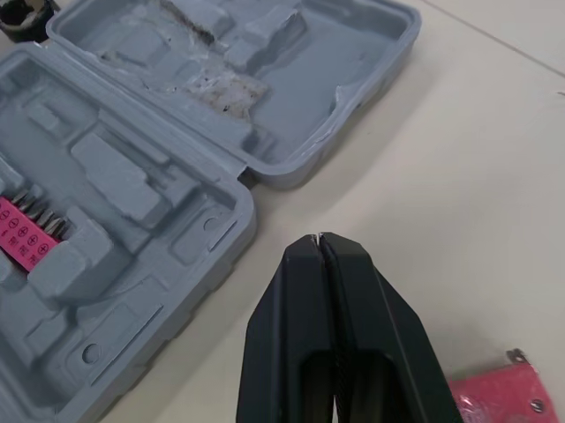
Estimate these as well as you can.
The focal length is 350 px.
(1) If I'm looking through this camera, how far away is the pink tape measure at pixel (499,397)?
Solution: The camera is 112 mm from the pink tape measure at pixel (499,397).
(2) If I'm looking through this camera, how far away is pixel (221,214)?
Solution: The camera is 169 mm from pixel (221,214).
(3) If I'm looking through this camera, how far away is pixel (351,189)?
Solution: The camera is 174 mm from pixel (351,189).
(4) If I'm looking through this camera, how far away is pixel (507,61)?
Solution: The camera is 200 mm from pixel (507,61).
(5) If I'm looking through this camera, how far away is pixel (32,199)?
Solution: The camera is 181 mm from pixel (32,199).
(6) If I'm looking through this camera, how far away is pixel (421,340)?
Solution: The camera is 61 mm from pixel (421,340).
